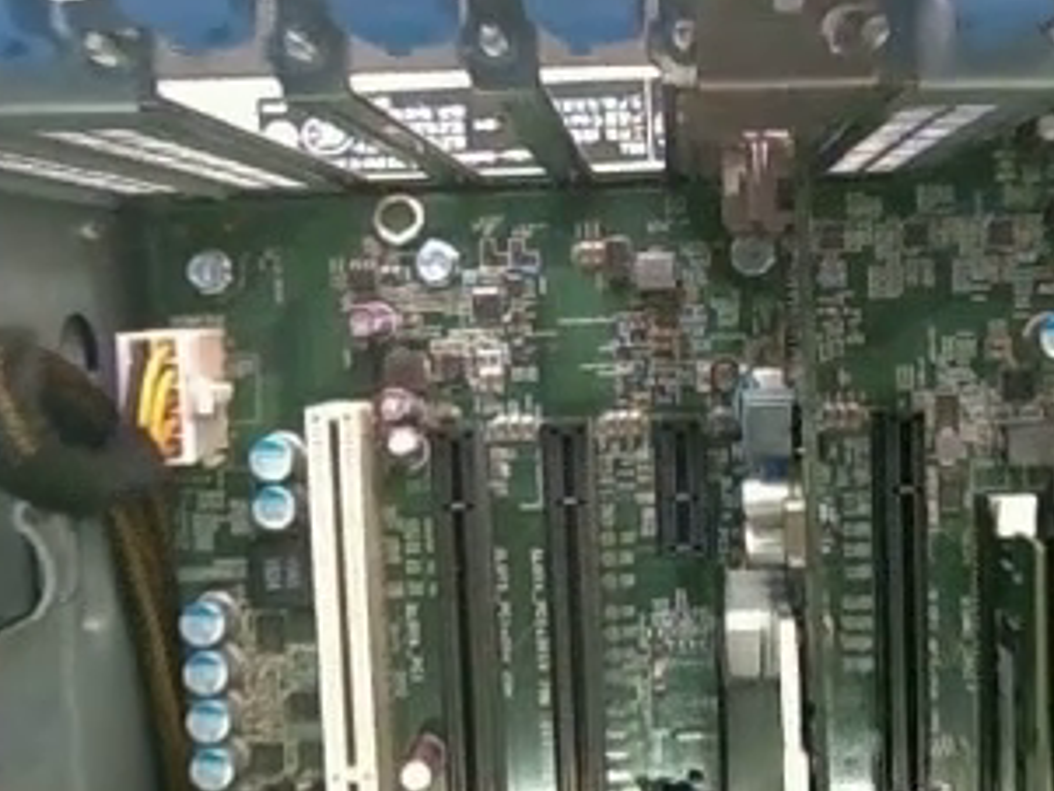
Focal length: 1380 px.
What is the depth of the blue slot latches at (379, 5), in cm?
13.1
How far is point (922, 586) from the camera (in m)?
0.257
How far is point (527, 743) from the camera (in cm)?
26.1
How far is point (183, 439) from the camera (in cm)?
23.3
